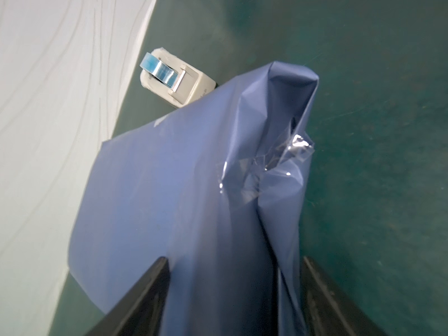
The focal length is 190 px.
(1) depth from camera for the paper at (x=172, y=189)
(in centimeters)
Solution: 11.4 cm
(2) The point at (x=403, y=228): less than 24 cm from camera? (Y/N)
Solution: Y
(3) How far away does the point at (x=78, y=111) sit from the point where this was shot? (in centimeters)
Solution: 40.3 cm
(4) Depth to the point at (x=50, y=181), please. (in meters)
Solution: 0.378 m
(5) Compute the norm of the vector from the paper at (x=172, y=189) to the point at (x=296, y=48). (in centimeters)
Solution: 16.5 cm
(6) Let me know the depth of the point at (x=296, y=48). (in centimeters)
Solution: 17.2 cm
